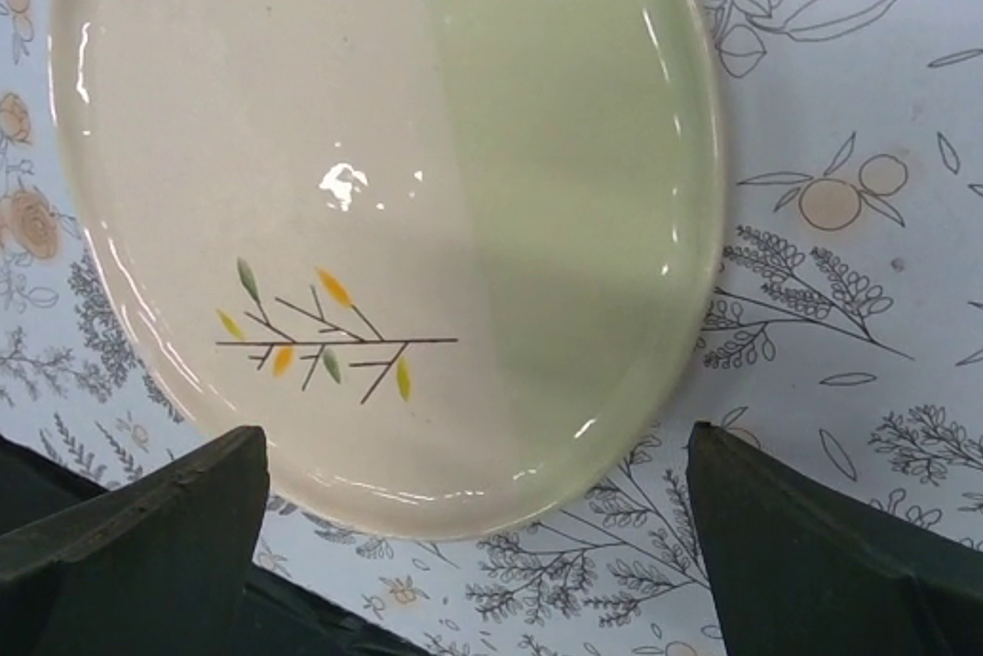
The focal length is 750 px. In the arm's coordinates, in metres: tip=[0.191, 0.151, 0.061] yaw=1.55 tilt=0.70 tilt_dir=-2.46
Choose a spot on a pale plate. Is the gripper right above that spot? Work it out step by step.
Pale plate: at (392, 130)
Spot straight below the gripper: (566, 367)
Error right in the picture ~ -0.049 m
Error up in the picture ~ 0.055 m
Picture right, in the arm's axes = (cos(yaw), sin(yaw)) = (cos(1.55), sin(1.55)) = (0.021, 1.000)
Picture up, in the arm's axes = (-sin(yaw), cos(yaw)) = (-1.000, 0.021)
Move = error right * picture right + error up * picture up = -0.049 * (0.021, 1.000) + 0.055 * (-1.000, 0.021) = (-0.056, -0.048) m
Target = tip + move = (0.191, 0.151) + (-0.056, -0.048) = (0.135, 0.103) m
Length of the move = sqrt((-0.056)**2 + (-0.048)**2) = 0.074 m
Lined up (within 0.02 m)? 0.074 >= 0.02, so no
